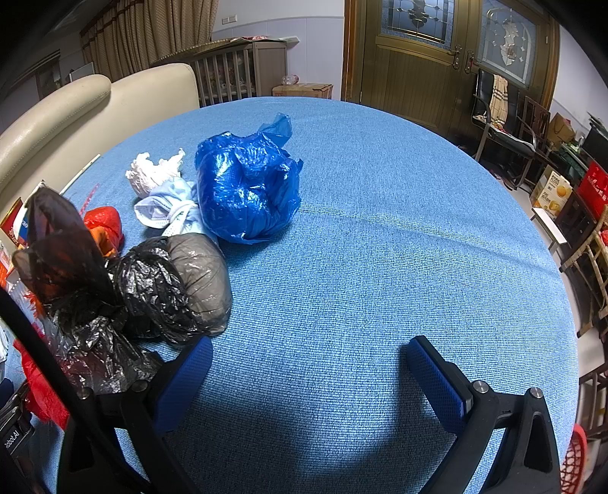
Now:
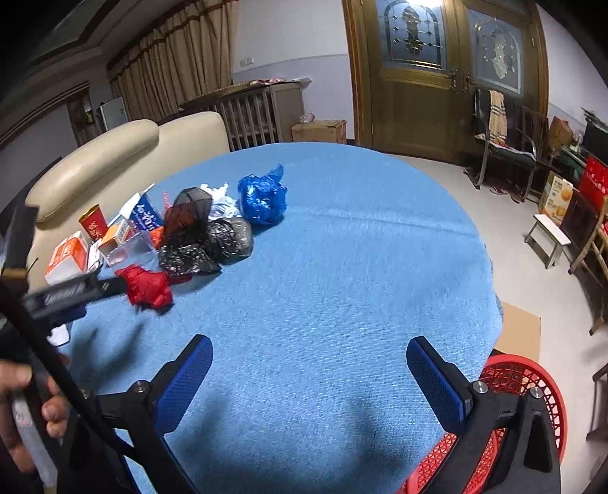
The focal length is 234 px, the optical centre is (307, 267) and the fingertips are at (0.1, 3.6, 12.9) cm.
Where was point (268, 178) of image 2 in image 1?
[265, 139]
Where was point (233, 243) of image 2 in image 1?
[183, 313]
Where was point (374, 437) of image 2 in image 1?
out of view
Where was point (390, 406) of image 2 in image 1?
out of view
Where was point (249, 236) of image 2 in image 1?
[220, 289]
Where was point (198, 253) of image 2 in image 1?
[108, 346]
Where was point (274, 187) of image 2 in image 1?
[279, 162]
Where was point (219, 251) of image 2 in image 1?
[156, 332]
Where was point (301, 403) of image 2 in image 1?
out of view
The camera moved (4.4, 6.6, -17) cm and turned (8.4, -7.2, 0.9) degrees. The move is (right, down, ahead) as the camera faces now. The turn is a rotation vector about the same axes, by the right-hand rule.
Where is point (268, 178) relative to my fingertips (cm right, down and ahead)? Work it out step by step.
Match in image 1: (265, 139)
Lens distortion: significant, but it mostly cancels in the depth
Without the rotation = (265, 139) rotated by (-8.4, 7.2, -0.9) degrees = (295, 182)
Shift in x = 295 − 268 = 27 px
Pixels from centre = 295 − 307 = -12 px
Depth = (focal length × move right − pixels from centre × move ahead) / shift = (234 × 4.4 − (-12) × (-17)) / 27 = (1029.6 − 204) / 27 = 825.6 / 27 = 30.6 cm
Right of the camera ≈ -5.4 cm
Down from the camera ≈ -12.4 cm
From the fingertips = (right, down, depth) − fingertips = (-5.4, -12.4, 30.6) − (0.1, 3.6, 12.9) = (-5.5, -16.0, 17.7) cm
Between the fingers? no
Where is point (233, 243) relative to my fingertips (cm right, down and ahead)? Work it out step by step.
Match in image 1: (183, 313)
Lens distortion: significant, but it mostly cancels in the depth
Without the rotation = (183, 313) rotated by (-8.4, 7.2, -0.9) degrees = (215, 348)
Shift in y = 348 − 243 = 105 px
Pixels from centre = 348 − 267 = 81 px
Depth = (focal length × move down − pixels from centre × move ahead) / shift = (234 × 6.6 − 81 × (-17)) / 105 = (1544.4 − (-1377)) / 105 = 2921.4 / 105 = 27.8 cm
Right of the camera ≈ -9.2 cm
Down from the camera ≈ -2.9 cm
From the fingertips = (right, down, depth) − fingertips = (-9.2, -2.9, 27.8) − (0.1, 3.6, 12.9) = (-9.3, -6.5, 14.9) cm
Between the fingers? no
